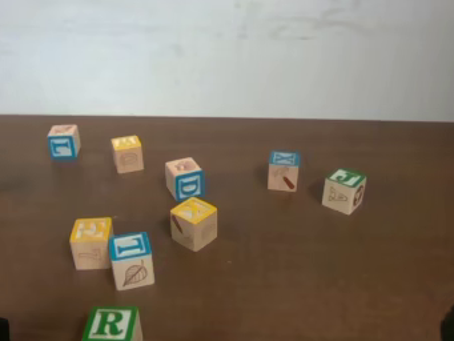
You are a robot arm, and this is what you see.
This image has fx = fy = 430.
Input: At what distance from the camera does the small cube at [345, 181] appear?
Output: 16.3in.
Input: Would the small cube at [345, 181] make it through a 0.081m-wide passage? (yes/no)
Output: Yes.
